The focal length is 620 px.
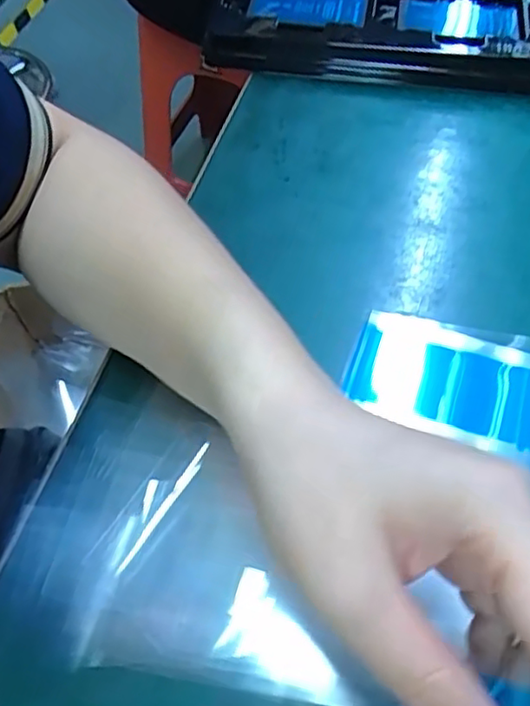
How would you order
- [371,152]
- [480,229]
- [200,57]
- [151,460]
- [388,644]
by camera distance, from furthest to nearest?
[200,57]
[371,152]
[480,229]
[151,460]
[388,644]

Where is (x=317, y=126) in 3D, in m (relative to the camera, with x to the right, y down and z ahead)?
(0.034, -0.148, 0.395)

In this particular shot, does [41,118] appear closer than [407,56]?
Yes

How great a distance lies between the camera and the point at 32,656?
0.824 feet

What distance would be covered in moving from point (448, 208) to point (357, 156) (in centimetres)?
6.9

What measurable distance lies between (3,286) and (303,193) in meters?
0.549

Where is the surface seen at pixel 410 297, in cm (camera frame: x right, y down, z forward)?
(7.8, -3.0, 32.4)

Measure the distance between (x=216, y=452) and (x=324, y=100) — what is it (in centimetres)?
26.2

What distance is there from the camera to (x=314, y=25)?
0.424 meters

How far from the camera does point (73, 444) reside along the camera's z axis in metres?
0.293

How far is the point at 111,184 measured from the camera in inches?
11.73

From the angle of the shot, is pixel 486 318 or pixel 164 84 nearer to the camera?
pixel 486 318

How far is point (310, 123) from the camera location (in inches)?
15.62

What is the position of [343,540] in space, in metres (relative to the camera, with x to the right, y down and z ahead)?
(0.021, 0.050, 0.167)

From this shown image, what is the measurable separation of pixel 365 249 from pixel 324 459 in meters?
0.191

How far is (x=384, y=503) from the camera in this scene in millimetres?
166

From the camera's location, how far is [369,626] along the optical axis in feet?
0.534

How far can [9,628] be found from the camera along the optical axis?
10.10 inches

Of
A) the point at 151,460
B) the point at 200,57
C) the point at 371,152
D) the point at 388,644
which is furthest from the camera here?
the point at 200,57

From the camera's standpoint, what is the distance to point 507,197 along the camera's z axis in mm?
357

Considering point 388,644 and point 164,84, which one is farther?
point 164,84

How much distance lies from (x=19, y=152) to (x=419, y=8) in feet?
1.013

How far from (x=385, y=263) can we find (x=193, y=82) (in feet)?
3.612
